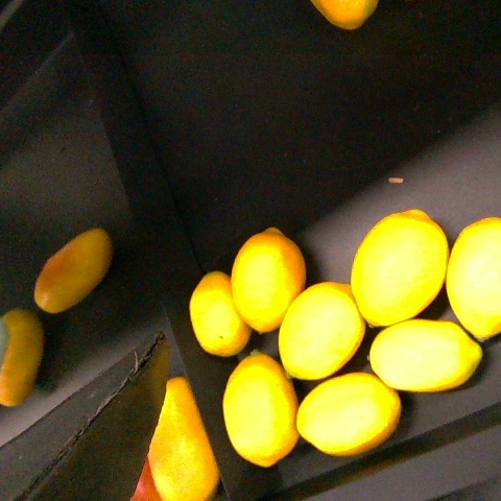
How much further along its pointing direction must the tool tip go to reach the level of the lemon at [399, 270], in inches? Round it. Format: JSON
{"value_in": 6}

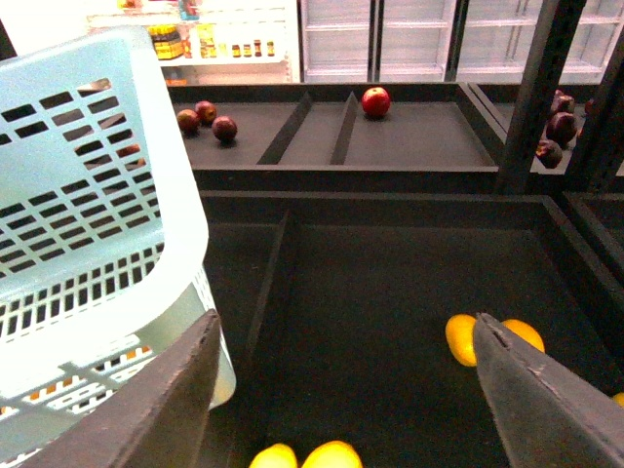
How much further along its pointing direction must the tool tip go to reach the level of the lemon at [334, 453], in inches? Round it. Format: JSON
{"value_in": 7}

